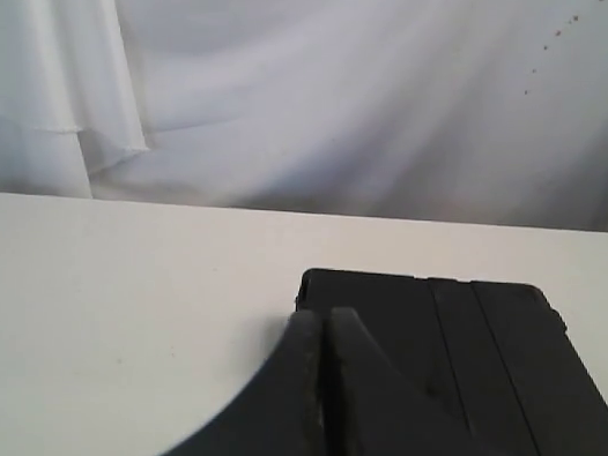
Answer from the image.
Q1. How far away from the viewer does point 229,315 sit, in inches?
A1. Around 21.2 inches.

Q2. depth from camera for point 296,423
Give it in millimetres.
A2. I'd say 73 millimetres.

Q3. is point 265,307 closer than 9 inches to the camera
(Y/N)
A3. N

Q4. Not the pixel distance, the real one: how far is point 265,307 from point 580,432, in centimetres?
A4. 29.2 centimetres

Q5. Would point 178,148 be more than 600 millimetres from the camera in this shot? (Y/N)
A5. Y

